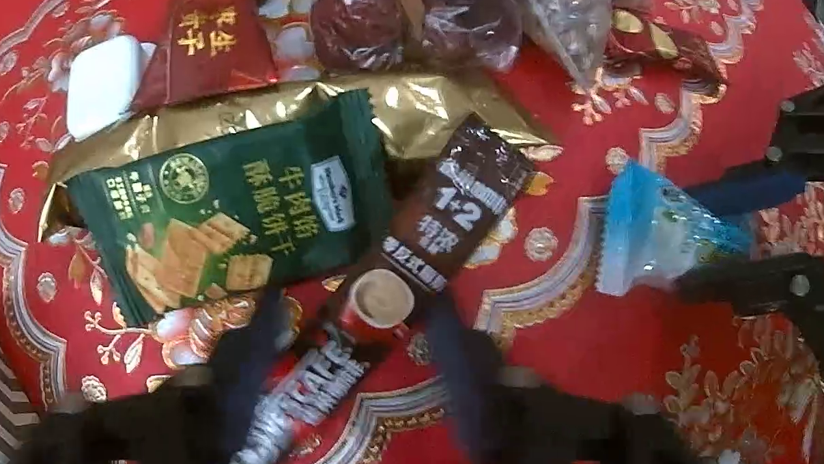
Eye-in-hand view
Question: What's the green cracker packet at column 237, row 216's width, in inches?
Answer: ~1.8 inches

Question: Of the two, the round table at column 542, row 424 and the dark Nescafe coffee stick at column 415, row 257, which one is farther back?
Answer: the dark Nescafe coffee stick

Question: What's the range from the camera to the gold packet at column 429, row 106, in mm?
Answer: ~122 millimeters

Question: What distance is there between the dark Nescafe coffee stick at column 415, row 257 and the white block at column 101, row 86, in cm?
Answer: ~12.9 centimeters

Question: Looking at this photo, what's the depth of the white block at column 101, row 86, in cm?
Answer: ~13.6 centimeters

